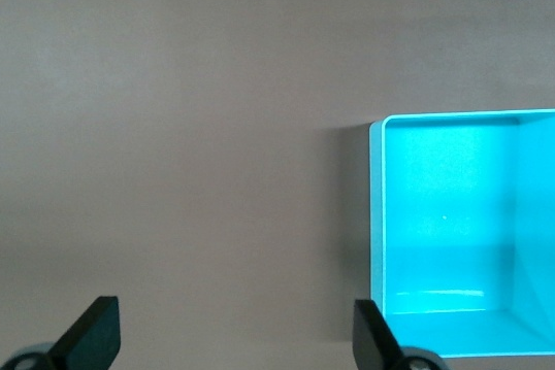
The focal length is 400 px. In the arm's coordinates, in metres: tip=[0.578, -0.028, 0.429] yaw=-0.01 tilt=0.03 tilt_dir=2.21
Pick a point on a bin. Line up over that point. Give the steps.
Bin: pixel (471, 114)
Spot straight below the gripper: (262, 175)
Offset right in the picture ~ 0.263 m
Offset up in the picture ~ 0.086 m
Picture right, in the arm's axes = (cos(yaw), sin(yaw)) = (cos(-0.01), sin(-0.01)) = (1.000, -0.010)
Picture up, in the arm's axes = (-sin(yaw), cos(yaw)) = (0.010, 1.000)
Move = offset right * picture right + offset up * picture up = 0.263 * (1.000, -0.010) + 0.086 * (0.010, 1.000) = (0.264, 0.083) m
Goal = tip + move = (0.578, -0.028) + (0.264, 0.083) = (0.842, 0.055) m
Distance to move = sqrt(0.264**2 + 0.083**2) = 0.277 m
Lined up before the move (within 0.02 m)? 0.277 >= 0.02, so no
